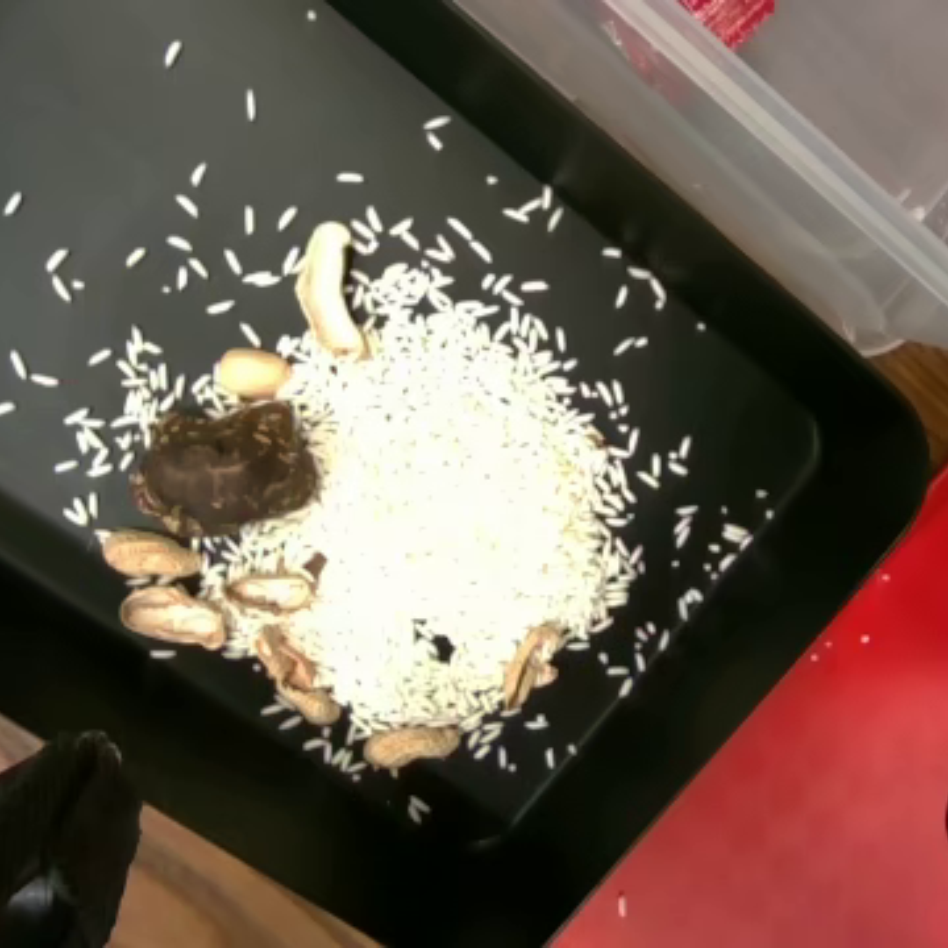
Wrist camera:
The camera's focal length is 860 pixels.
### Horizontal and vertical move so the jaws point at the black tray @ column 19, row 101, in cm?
left by 12.5 centimeters / up by 6.4 centimeters

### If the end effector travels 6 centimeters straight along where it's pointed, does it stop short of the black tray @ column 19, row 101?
yes

